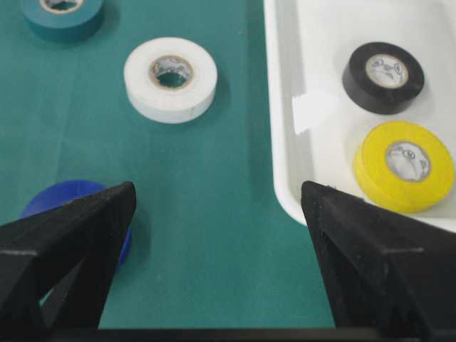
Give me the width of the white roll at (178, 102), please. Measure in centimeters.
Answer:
7.4
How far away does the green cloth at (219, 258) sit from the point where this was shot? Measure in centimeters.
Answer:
32.7
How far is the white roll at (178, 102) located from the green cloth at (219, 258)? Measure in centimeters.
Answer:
12.6
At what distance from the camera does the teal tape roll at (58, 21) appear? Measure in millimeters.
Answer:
390
